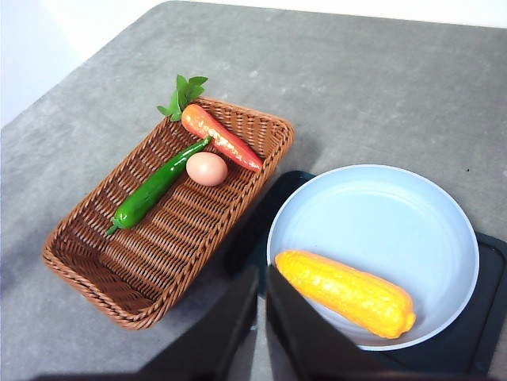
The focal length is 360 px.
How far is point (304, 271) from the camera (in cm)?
34.1
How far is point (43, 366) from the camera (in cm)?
39.6
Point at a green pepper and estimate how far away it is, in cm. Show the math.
Position in the image: (154, 190)
Endpoints: (107, 234), (203, 138)
Size in pixels = √((203 - 107)² + (234 - 138)²) = 136 px
True size ≈ 17.5 cm
Depth = focal length × true size / size in pixels = 360 × 17.5 / 136 = 46.3 cm
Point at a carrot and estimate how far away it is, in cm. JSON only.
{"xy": [220, 137], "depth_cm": 48.1}
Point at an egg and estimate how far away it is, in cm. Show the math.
Position in the image: (207, 168)
Endpoints: (186, 169), (227, 169)
Size in pixels = 227 - 186 = 41 px
True size ≈ 5.3 cm
Depth = focal length × true size / size in pixels = 360 × 5.3 / 41 = 46.5 cm
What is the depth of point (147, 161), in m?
0.496
